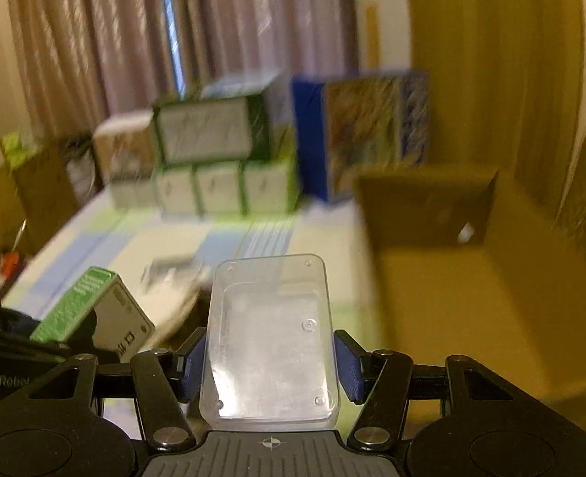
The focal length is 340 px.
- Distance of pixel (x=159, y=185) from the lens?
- The camera is 0.600 m from pixel (x=159, y=185).
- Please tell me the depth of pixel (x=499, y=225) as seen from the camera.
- Its depth is about 0.425 m.
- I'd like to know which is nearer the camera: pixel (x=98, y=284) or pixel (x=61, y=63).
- Should be pixel (x=98, y=284).
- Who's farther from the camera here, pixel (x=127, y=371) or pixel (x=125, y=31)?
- Pixel (x=125, y=31) is further.
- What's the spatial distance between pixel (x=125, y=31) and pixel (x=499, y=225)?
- It comes to 1.700 m.
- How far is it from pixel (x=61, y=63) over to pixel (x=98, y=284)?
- They're about 1.909 m apart.
